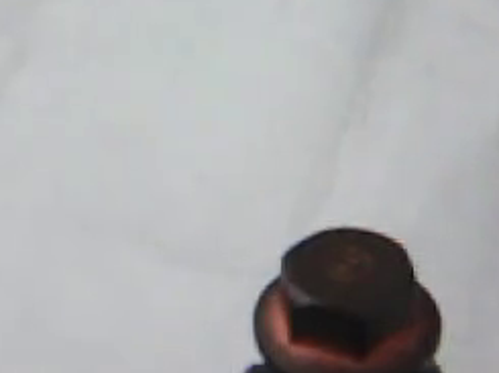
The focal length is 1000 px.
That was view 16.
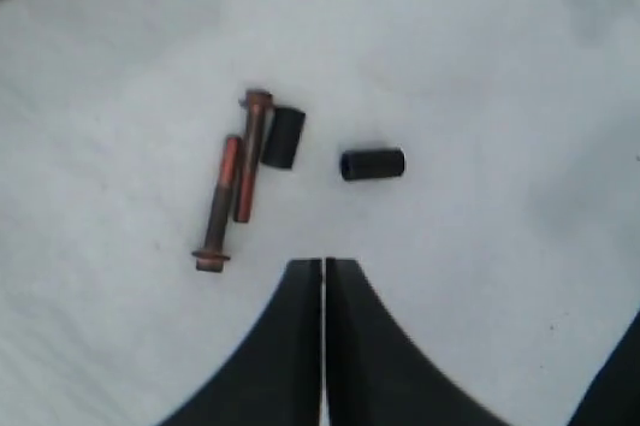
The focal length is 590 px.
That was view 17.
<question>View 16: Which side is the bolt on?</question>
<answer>right</answer>
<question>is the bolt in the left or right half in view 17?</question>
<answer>left</answer>
